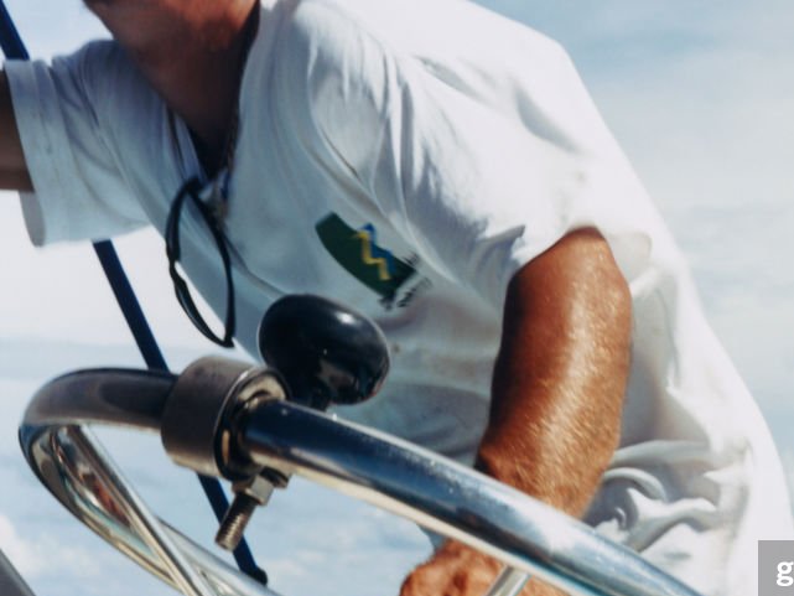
**Give me the depth of the steering wheel rim.**
0.9 m.

